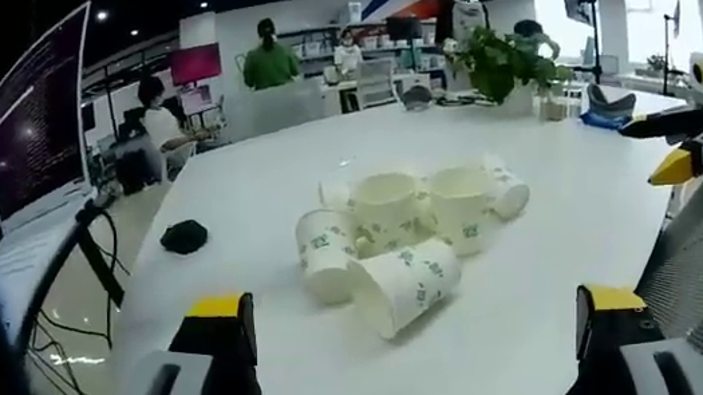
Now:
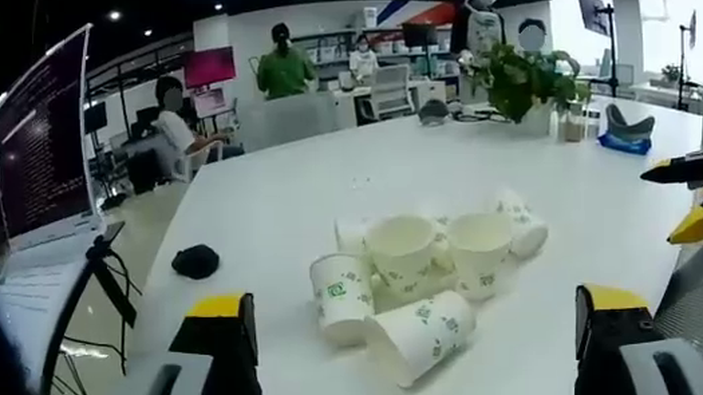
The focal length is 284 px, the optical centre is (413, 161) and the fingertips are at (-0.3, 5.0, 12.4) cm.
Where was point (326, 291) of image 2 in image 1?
[309, 244]
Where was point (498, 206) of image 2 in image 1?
[480, 168]
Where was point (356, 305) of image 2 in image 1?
[340, 256]
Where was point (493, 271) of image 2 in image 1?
[476, 222]
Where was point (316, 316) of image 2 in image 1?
[301, 271]
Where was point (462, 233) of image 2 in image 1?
[444, 184]
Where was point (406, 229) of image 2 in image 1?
[388, 183]
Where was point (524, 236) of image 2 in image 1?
[506, 193]
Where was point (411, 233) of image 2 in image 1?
[394, 186]
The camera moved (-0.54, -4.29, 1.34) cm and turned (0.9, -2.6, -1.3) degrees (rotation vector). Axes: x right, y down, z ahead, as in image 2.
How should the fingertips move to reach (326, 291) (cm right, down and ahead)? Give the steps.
Same point in image 1: (309, 244)
Lens distortion: too large to triangulate
Depth: about 24.3 cm
Right of the camera: about -8.4 cm
Down from the camera: about 12.4 cm
Offset = (right, down, depth) - fingertips = (-8.4, 12.4, 24.3) - (-0.3, 5.0, 12.4) = (-8.1, 7.4, 11.9) cm
Between the fingers? no
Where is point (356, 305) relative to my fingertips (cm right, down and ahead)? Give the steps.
Same point in image 1: (340, 256)
Lens distortion: too large to triangulate
Depth: about 23.1 cm
Right of the camera: about -5.2 cm
Down from the camera: about 13.1 cm
Offset = (right, down, depth) - fingertips = (-5.2, 13.1, 23.1) - (-0.3, 5.0, 12.4) = (-4.9, 8.1, 10.7) cm
Between the fingers? no
